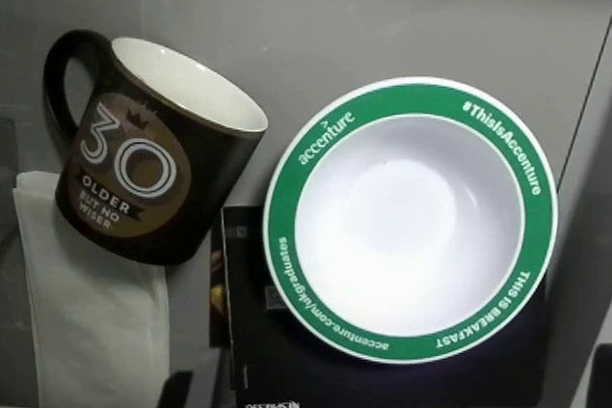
Edge to edge, the bowl at column 412, row 190 spans 16.5 cm.
The depth of the black box at column 300, row 378 is 45.4 cm.
Straight-line distance, the black box at column 300, row 378 to the black mug at column 167, row 135: 20.5 cm.
From the viewpoint of this photo, the bowl at column 412, row 190 is 40.4 cm away.
